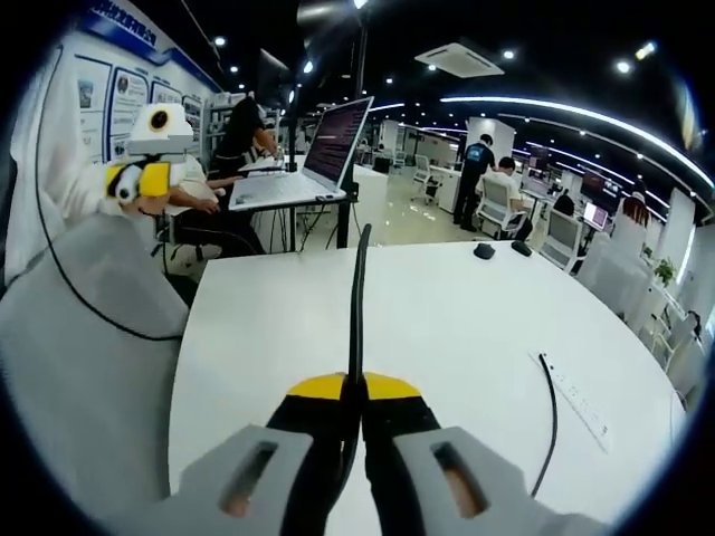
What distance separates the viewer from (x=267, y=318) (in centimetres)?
37.2

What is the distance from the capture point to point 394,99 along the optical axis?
4490mm

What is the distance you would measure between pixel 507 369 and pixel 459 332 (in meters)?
0.115

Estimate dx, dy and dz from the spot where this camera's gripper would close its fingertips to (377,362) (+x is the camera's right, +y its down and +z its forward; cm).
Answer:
(2.5, 7.1, 19.6)

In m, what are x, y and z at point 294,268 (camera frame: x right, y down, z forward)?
(-0.140, -0.004, 0.515)

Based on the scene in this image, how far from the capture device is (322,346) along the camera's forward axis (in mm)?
337

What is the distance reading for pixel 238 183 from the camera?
2.050ft

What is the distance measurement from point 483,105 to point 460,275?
5908 mm

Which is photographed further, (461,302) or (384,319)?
(461,302)

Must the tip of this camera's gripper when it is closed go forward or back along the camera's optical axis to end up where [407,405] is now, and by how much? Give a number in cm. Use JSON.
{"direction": "back", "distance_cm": 4.7}

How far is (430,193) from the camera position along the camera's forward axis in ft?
14.206

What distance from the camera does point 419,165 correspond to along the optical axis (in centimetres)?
421.1

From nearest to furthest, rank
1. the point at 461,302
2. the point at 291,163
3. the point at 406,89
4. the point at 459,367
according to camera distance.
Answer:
the point at 459,367 < the point at 461,302 < the point at 291,163 < the point at 406,89

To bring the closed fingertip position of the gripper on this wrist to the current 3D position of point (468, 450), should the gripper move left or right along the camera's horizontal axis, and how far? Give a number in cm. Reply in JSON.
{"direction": "right", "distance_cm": 2.7}

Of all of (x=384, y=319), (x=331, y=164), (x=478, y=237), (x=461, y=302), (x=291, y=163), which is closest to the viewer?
(x=384, y=319)

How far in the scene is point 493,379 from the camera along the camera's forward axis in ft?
0.964

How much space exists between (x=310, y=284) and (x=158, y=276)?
299 mm

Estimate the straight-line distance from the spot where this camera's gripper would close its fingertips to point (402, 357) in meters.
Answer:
0.227

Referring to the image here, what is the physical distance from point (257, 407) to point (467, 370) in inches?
11.89

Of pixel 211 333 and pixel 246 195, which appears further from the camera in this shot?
pixel 246 195

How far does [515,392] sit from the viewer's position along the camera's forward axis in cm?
26.7

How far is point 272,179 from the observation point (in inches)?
26.27

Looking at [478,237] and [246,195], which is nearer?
[246,195]

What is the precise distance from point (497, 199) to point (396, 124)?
152.45 inches

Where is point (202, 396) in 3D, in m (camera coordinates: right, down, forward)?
(-0.199, 0.164, 0.224)

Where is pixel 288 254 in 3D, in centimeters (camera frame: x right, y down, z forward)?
(-17.0, -4.0, 57.0)

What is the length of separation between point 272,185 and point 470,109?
20.762ft
